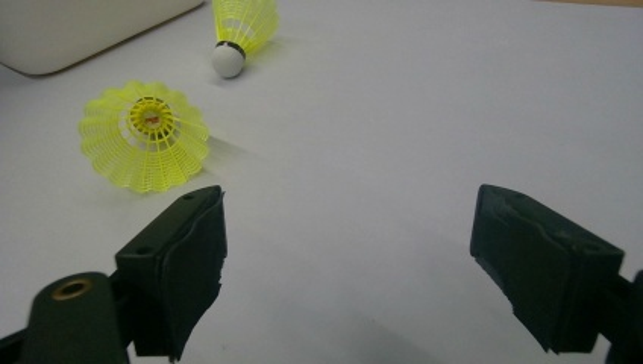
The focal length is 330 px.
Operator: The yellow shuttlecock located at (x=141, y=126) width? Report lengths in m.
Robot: Probably around 0.063 meters.
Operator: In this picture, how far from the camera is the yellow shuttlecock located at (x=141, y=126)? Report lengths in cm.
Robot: Around 20.9 centimeters.
